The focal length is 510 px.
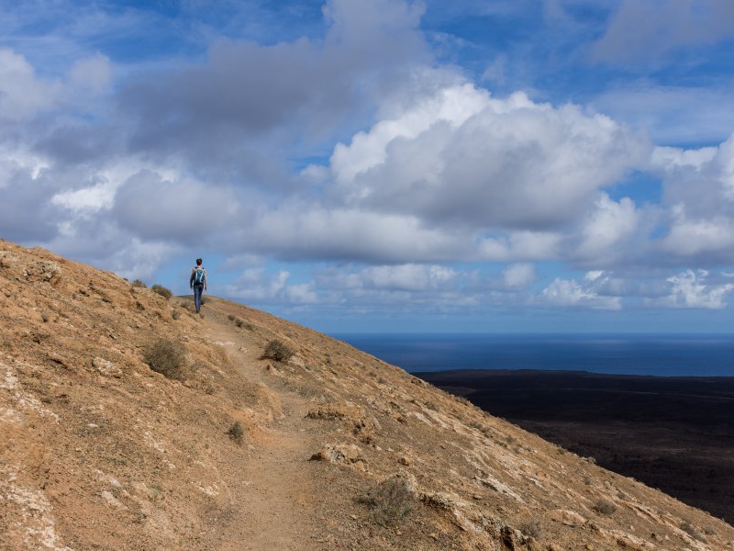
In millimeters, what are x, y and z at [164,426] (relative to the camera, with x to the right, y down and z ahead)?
(-4325, 3239, 10980)

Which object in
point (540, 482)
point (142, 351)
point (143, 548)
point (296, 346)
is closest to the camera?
point (143, 548)

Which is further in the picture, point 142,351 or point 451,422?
point 451,422

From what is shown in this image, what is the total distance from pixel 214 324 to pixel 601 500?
20083mm

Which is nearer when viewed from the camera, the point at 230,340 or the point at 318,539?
the point at 318,539

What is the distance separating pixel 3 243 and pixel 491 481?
20.6 m

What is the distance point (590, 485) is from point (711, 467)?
4424 centimetres

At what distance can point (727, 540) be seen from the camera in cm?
2416

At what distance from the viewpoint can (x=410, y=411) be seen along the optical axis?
21.5 m

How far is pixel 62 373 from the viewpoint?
1107cm

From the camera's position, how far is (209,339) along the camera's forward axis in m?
22.8

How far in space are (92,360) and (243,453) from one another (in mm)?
4274

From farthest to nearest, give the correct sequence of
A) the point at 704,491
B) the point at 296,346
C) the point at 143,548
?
the point at 704,491 > the point at 296,346 > the point at 143,548

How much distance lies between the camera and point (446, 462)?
15.7m

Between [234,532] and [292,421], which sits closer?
[234,532]

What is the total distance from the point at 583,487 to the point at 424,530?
16.2 metres

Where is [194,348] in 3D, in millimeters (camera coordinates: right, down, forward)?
(-6073, 2592, 18110)

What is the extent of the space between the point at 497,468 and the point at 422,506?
9449mm

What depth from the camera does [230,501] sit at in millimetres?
9563

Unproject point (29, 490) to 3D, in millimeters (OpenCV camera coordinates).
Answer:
(-4627, 2961, 7097)

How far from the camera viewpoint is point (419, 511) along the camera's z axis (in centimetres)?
992

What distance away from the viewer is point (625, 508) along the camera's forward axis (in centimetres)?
2142

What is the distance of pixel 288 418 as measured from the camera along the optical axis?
1594cm
